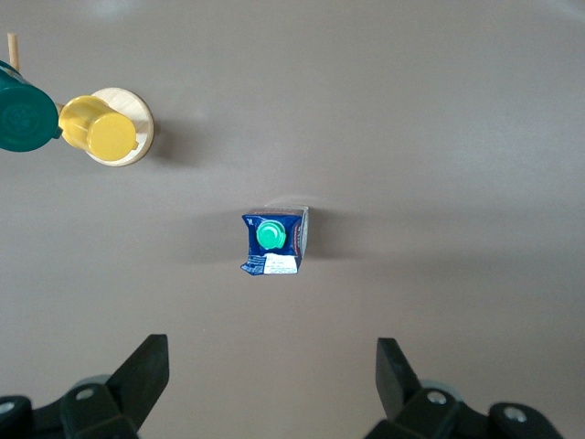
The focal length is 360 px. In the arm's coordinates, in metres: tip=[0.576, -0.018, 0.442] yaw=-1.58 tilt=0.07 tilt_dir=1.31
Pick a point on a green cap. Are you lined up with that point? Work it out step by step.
Green cap: pixel (274, 240)
Spot straight below the gripper: (307, 240)
Offset right in the picture ≈ -0.029 m
Offset up in the picture ≈ 0.025 m
Picture right, in the arm's axes = (cos(yaw), sin(yaw)) = (cos(-1.58), sin(-1.58)) = (-0.009, -1.000)
Picture up, in the arm's axes = (-sin(yaw), cos(yaw)) = (1.000, -0.009)
Move = offset right × picture right + offset up × picture up = -0.029 × (-0.009, -1.000) + 0.025 × (1.000, -0.009) = (0.025, 0.029) m
Target = tip + move = (0.576, -0.018) + (0.025, 0.029) = (0.601, 0.011) m
Distance to move = √(0.025² + 0.029²) = 0.038 m
Lined up (within 0.02 m)? 0.038 ≥ 0.02, so no
